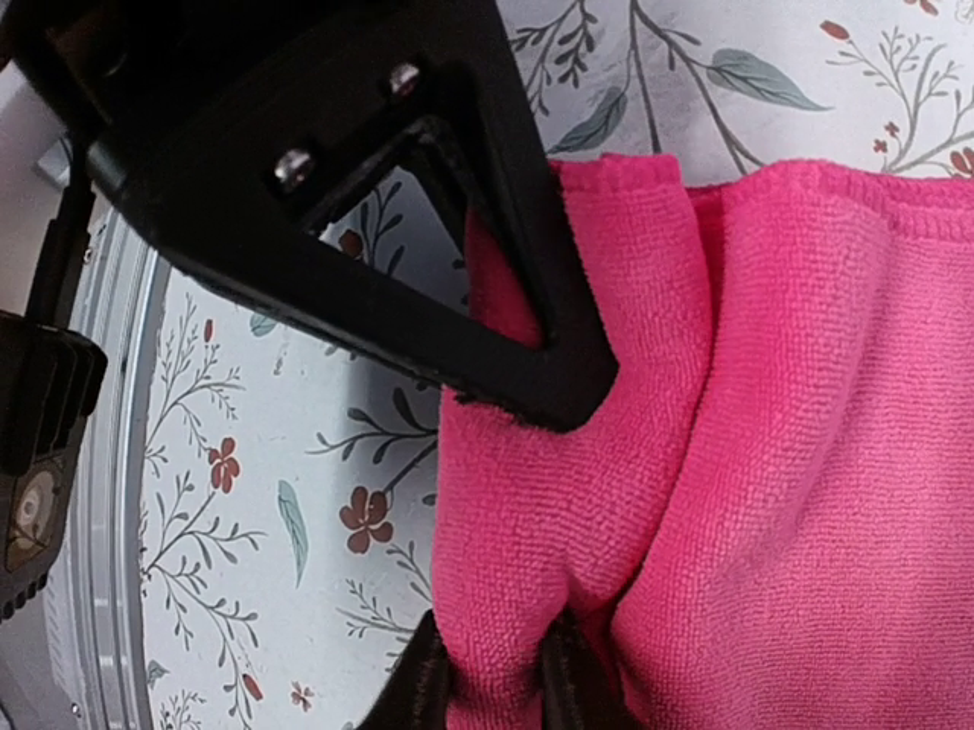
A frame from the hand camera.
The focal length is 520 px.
How far left or right of the fingertips is the pink towel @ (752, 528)?
A. right: 4 cm B. left: 4 cm
A
Estimate how far from the lens the pink towel is.
A. 4 cm B. 7 cm
B
